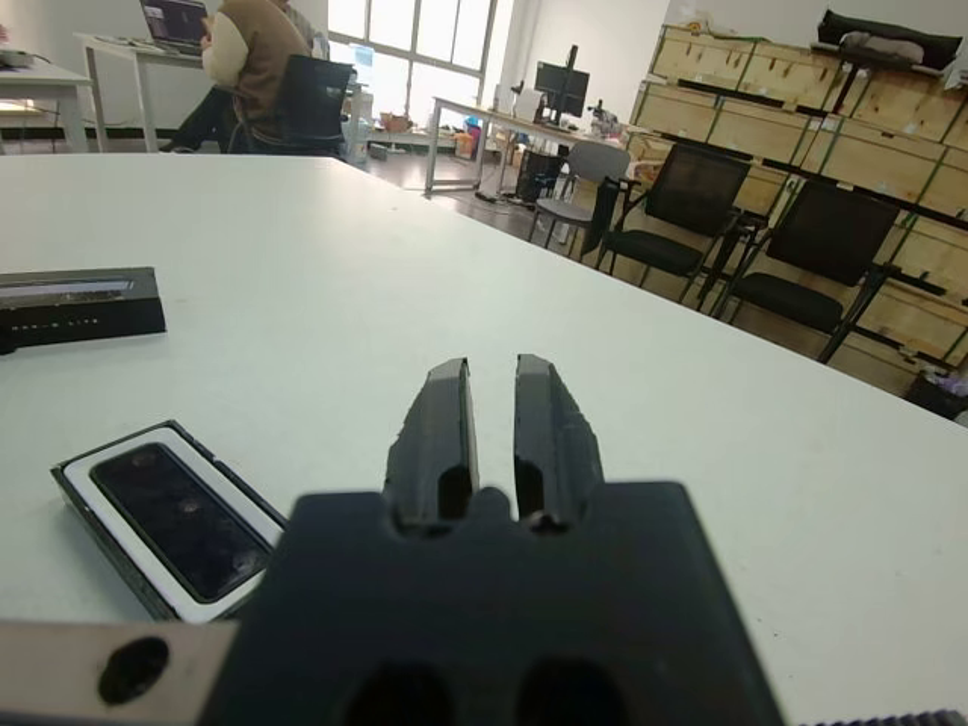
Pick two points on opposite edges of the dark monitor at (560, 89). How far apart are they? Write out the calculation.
Actual size: about 49.0 cm
Endpoints: (535, 84), (585, 95)
Size in pixels = sqrt((585 - 535)^2 + (95 - 84)^2) = 51 px
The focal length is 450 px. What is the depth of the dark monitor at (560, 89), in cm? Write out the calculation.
Distance from the camera = focal length * actual size / size in pixels = 450 * 49.0 / 51 = 432.4 cm
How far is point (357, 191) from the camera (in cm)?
74.3
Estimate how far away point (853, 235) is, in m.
2.180
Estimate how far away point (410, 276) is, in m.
0.486
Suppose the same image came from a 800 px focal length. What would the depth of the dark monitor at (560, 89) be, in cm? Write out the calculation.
Distance from the camera = focal length * actual size / size in pixels = 800 * 49.0 / 51 = 768.6 cm
